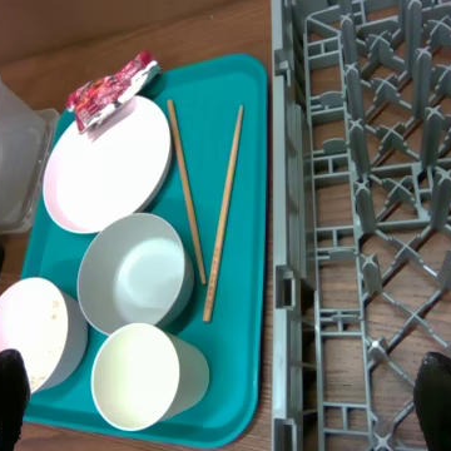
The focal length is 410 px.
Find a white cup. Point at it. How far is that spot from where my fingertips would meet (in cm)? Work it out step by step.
Where the fingertips would meet: pixel (218, 373), depth ≈ 9.5 cm
White cup: pixel (149, 368), depth ≈ 30.8 cm
Ahead = object depth − fingertip depth = 30.8 − 9.5 = 21.3 cm
Right of the fingertips ≈ -5.3 cm
Down from the fingertips ≈ 7.5 cm
Total distance = √(ahead² + right² + down²) = √(21.3² + (-5.3)² + 7.5²) = 23.2 cm
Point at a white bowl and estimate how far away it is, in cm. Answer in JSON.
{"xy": [35, 325], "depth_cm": 45.3}
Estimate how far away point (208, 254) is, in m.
0.410
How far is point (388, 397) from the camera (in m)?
0.306
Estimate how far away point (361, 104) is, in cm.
35.9
